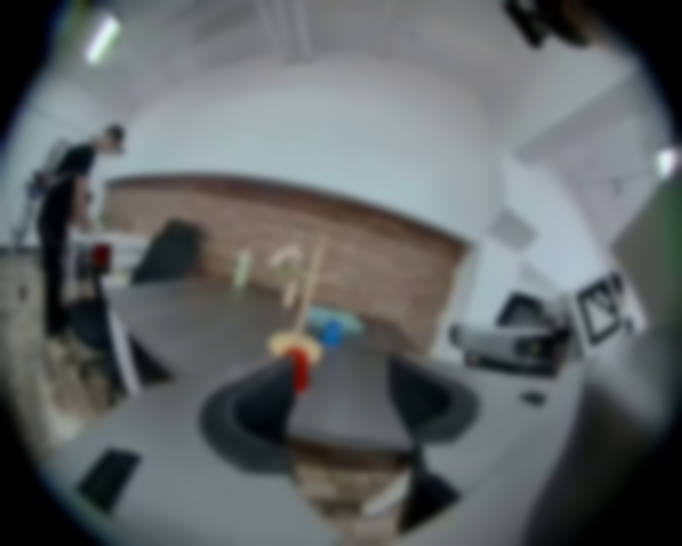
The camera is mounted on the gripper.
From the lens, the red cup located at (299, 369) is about 28.8 cm away.
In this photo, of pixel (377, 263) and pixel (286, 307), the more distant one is pixel (377, 263).
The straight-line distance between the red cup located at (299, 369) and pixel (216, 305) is 47.5 cm.
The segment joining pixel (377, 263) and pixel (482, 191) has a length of 92.4 cm.
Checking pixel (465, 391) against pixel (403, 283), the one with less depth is pixel (465, 391).
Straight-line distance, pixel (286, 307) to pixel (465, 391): 80.7 cm.
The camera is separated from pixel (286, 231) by 101.0 cm.
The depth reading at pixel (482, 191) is 84.1 cm.
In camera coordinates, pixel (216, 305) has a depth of 52.7 cm.
